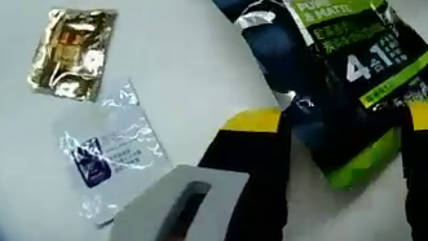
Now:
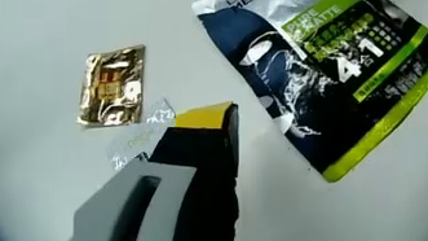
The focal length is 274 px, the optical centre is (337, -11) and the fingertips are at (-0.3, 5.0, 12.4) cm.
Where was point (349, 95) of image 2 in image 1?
[357, 97]
